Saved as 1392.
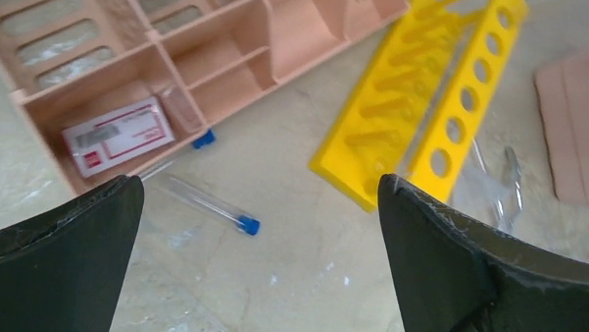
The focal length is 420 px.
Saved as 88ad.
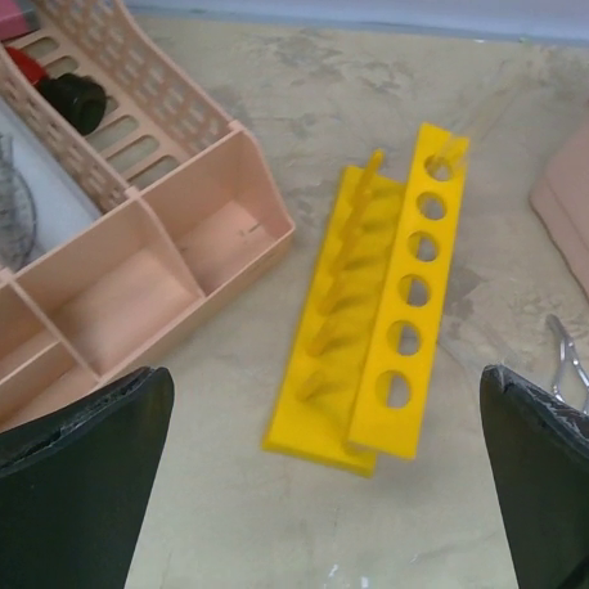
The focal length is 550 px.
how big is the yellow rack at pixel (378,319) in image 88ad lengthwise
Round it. 24 centimeters
